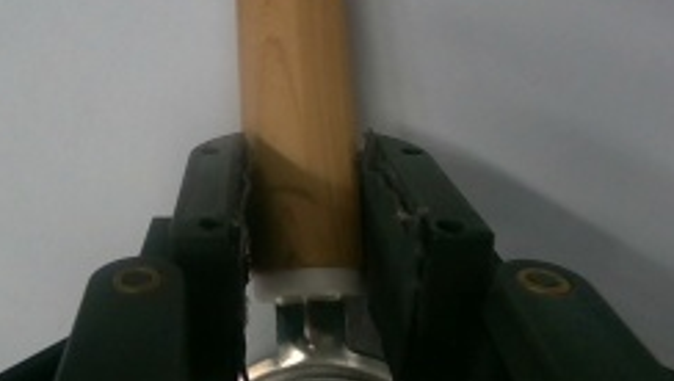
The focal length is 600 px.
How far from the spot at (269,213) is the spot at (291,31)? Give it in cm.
~3.0 centimetres
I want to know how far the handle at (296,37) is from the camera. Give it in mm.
~96 millimetres
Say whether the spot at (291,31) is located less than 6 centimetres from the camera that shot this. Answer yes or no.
no
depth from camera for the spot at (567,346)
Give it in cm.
~6.5 centimetres
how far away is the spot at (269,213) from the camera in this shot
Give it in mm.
~95 millimetres
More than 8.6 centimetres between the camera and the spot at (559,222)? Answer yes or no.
yes
